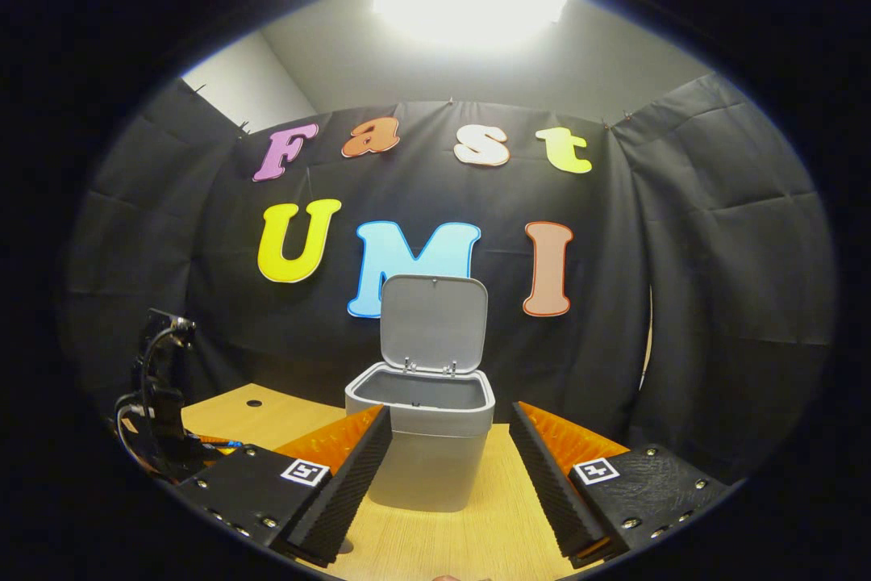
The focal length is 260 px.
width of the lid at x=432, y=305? 19.1 centimetres
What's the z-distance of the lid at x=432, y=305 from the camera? 45.6 centimetres
